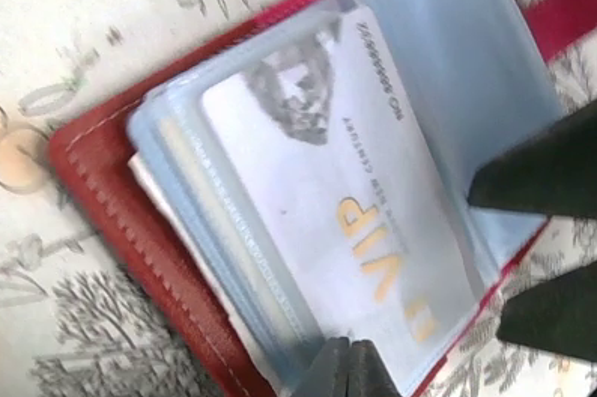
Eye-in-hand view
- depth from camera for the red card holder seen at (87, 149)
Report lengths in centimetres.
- It's about 12.2 cm away.
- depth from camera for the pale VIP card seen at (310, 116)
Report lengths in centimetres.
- It's about 14.7 cm away.
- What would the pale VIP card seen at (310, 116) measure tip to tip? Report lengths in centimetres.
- Maybe 8.7 cm.
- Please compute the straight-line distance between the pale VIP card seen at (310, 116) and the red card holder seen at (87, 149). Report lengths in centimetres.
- approx 4.9 cm
